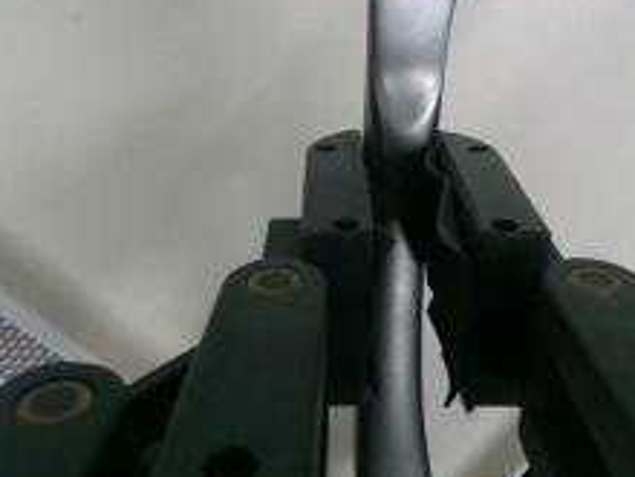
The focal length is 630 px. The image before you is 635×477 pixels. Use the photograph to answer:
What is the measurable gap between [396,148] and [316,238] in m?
0.023

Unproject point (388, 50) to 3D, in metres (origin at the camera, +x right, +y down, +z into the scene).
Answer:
(0.010, -0.027, 0.090)

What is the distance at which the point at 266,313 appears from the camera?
0.071 m

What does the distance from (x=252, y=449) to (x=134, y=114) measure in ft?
0.312

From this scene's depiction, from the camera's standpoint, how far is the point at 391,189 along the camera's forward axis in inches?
3.83

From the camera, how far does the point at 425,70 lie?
0.092 metres

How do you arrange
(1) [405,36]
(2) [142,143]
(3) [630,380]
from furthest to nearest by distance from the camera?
(2) [142,143]
(1) [405,36]
(3) [630,380]

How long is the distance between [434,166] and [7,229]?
8.8 cm

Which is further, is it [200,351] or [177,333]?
[177,333]

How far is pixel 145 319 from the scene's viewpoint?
14.4cm

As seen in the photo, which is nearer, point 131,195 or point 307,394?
point 307,394

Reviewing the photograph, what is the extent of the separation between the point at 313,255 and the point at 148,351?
77 mm

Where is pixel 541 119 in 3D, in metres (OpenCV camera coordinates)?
(0.059, -0.031, 0.161)

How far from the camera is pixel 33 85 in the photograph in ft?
0.409

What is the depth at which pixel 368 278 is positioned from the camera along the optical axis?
0.083 metres

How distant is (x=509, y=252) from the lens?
79 millimetres

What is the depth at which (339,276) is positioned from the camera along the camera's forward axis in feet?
0.271

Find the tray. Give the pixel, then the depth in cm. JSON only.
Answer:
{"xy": [33, 88], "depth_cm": 12.5}
